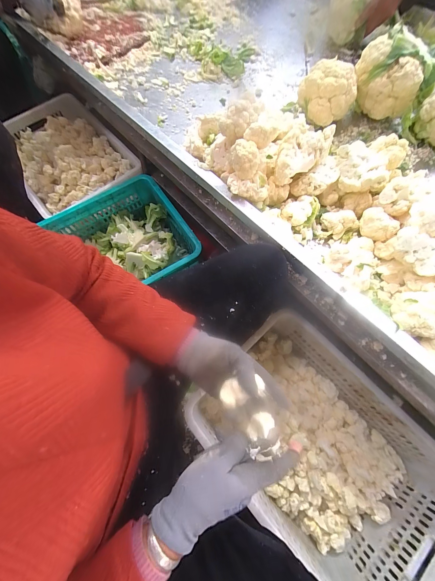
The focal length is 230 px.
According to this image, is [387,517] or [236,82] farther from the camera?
[236,82]

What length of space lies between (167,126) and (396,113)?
632 mm

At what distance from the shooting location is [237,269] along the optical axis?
403 millimetres

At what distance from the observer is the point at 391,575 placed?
0.45m

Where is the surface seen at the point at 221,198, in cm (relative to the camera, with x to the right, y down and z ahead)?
(0.9, -19.7, 48.8)

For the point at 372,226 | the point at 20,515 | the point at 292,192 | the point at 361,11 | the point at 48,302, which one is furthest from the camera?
the point at 361,11

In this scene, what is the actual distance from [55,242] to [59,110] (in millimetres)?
998

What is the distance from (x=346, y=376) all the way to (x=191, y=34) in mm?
1207

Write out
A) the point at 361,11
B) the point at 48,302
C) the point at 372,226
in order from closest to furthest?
1. the point at 48,302
2. the point at 372,226
3. the point at 361,11

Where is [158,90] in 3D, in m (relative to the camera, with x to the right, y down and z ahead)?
(-0.187, -0.631, 0.725)

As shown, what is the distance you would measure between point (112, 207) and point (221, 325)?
0.62m

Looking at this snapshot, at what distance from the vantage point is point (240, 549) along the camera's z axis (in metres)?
0.31

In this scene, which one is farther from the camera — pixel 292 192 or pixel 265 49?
pixel 265 49

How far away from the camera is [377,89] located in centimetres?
58.3

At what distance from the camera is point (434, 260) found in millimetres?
408

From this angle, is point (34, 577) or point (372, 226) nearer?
point (34, 577)

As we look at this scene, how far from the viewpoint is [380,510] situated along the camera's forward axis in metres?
0.53

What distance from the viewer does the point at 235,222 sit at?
1.755 feet

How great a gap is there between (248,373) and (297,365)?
1.462 feet

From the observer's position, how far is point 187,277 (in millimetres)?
421

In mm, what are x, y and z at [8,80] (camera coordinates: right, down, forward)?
(-777, -780, 849)

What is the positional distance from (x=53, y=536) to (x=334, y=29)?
1.25m

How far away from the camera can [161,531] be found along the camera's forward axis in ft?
0.74
